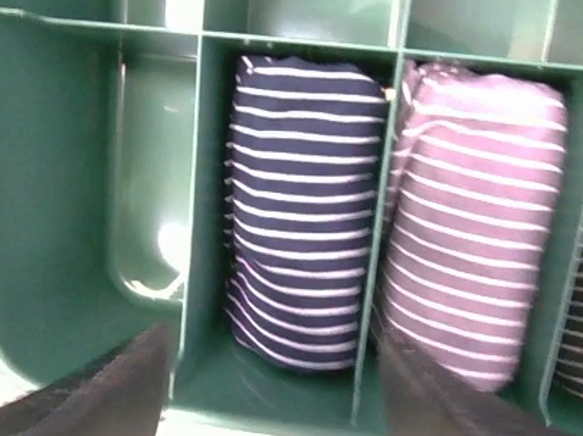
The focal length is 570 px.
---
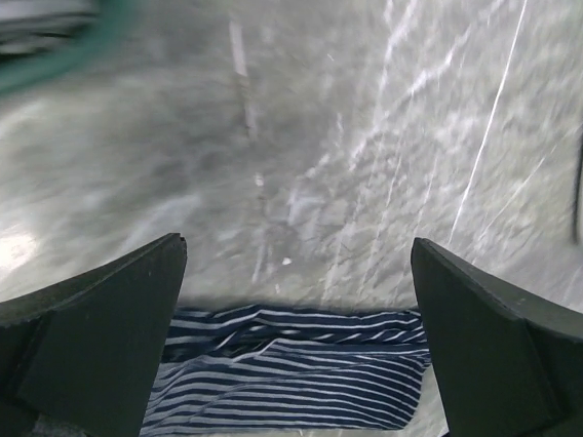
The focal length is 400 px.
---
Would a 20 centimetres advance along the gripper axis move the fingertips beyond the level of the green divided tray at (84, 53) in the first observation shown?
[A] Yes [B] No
A
